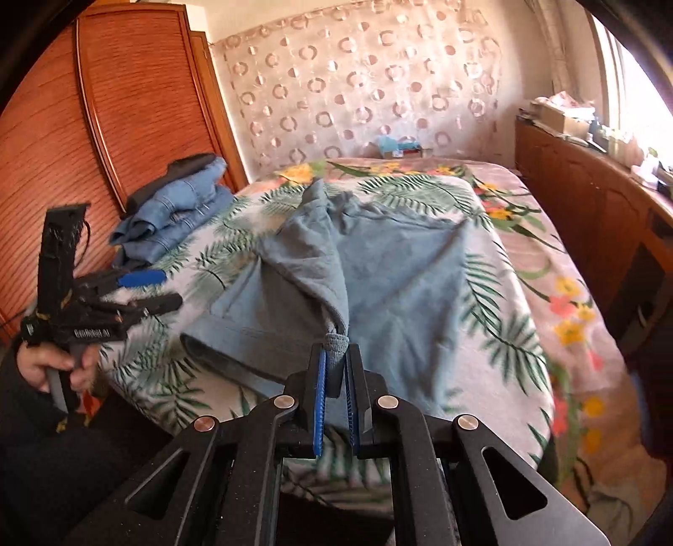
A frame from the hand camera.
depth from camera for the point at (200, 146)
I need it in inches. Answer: 43.5in
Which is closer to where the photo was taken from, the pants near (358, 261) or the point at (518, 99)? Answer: The pants near (358, 261)
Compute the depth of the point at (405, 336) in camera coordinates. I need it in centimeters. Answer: 18.3cm
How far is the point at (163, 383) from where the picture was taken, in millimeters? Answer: 192mm
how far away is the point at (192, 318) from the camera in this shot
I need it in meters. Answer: 0.255m
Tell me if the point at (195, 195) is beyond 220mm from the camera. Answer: Yep
